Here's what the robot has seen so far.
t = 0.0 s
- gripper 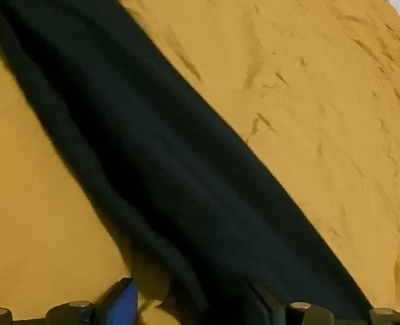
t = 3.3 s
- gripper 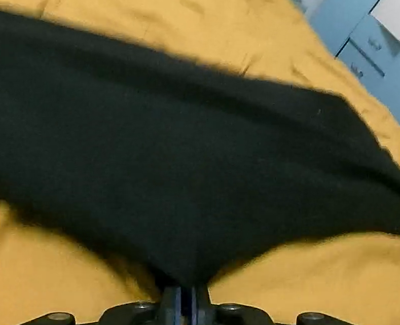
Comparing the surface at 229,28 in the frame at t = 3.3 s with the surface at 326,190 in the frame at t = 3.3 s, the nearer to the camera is the surface at 326,190 in the frame at t = 3.3 s.
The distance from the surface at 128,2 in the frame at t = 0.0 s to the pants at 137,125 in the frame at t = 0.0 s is 15.8 cm.
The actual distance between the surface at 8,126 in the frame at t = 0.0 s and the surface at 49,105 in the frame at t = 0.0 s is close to 2.5 cm.
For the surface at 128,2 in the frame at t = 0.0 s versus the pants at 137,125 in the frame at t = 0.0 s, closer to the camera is the pants at 137,125 in the frame at t = 0.0 s.
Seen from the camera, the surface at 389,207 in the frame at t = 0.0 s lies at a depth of 53.8 cm.
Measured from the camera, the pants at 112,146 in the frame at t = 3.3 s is 18.1 cm away.
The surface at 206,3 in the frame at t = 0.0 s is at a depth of 40.8 cm.
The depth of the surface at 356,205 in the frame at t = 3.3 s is 25.1 cm.
